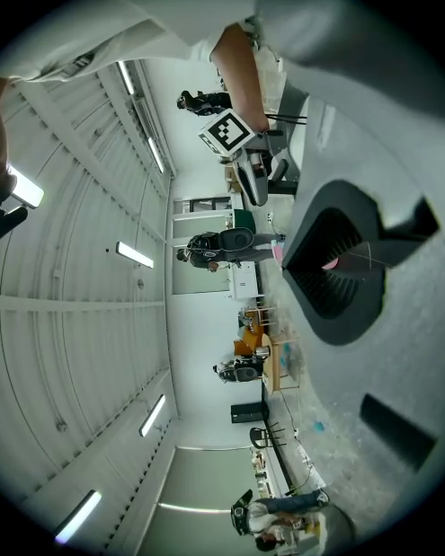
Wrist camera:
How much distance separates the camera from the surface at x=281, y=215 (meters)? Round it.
2.1
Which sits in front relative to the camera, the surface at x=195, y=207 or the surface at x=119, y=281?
surface at x=119, y=281
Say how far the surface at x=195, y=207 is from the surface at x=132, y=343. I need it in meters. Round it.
4.7
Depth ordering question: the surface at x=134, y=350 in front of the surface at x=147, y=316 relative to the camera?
yes
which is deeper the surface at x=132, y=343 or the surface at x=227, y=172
surface at x=227, y=172
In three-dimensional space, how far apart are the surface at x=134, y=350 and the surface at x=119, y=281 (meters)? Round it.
1.4
